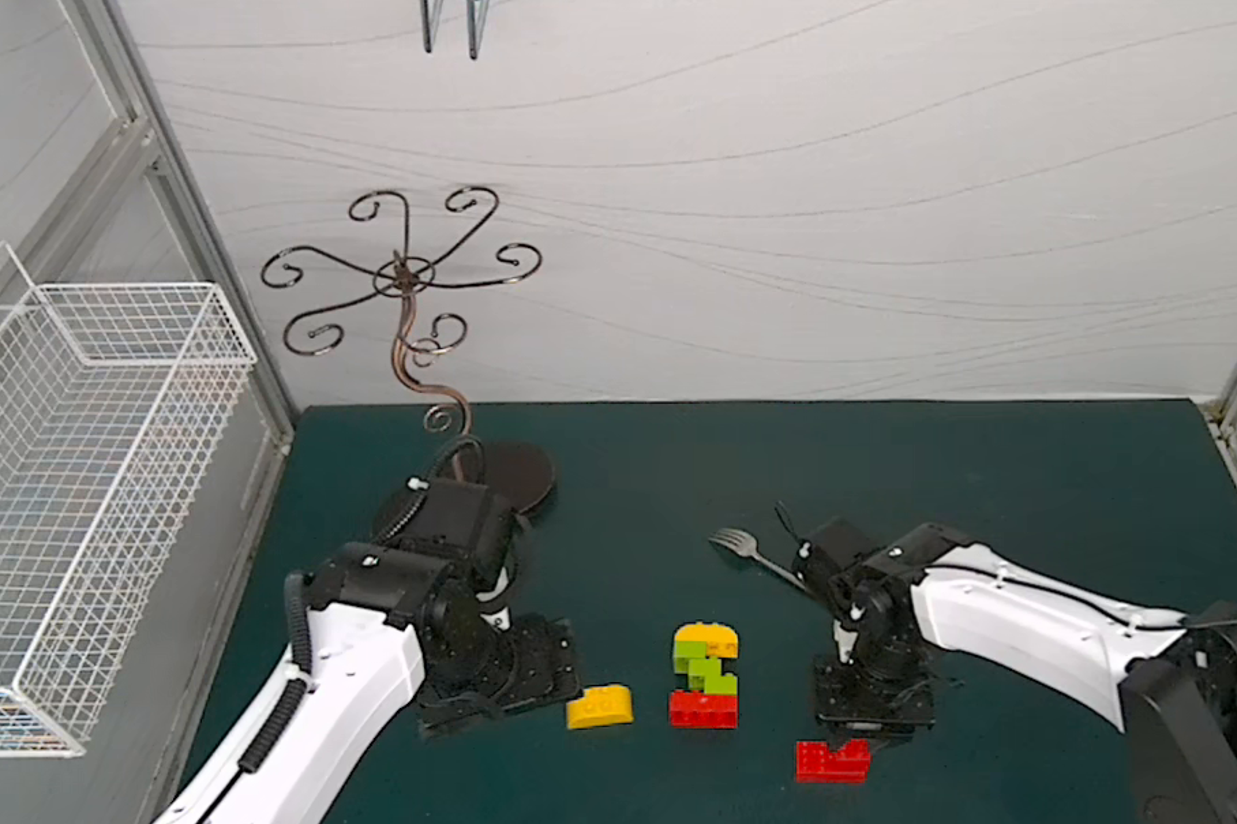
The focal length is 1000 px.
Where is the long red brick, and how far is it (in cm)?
(821, 763), 92.2 cm
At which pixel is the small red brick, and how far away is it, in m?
(692, 710), 0.959 m
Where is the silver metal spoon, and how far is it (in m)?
(741, 543), 1.102 m
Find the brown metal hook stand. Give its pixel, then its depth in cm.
(520, 478), 113.9 cm
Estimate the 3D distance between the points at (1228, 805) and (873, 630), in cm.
25.7
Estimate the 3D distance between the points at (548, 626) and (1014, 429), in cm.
72.0
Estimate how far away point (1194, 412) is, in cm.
126.3
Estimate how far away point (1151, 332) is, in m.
1.190
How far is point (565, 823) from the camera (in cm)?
90.7
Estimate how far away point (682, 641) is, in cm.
99.5
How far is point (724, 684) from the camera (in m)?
0.972
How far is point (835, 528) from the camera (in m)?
0.802
